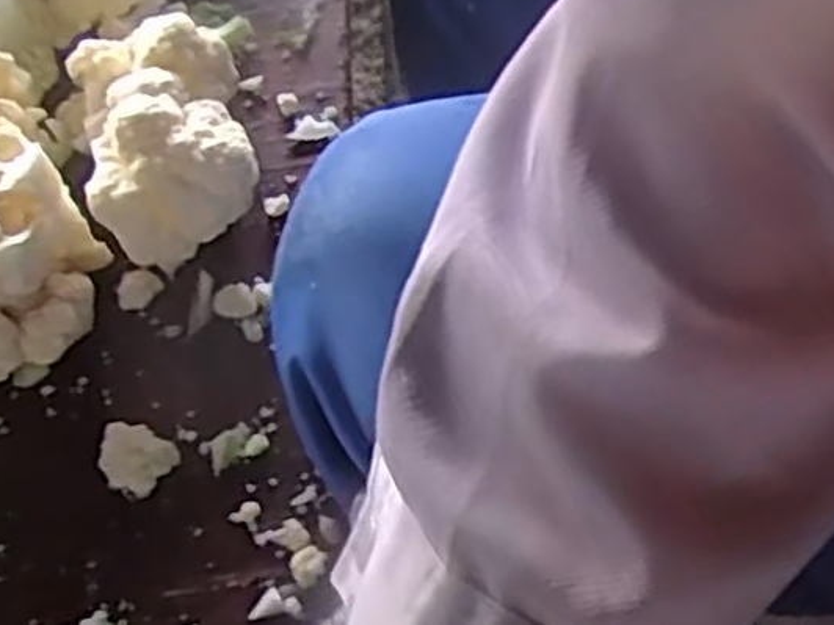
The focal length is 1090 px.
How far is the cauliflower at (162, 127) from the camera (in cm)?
43.6
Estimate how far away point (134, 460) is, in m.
0.405
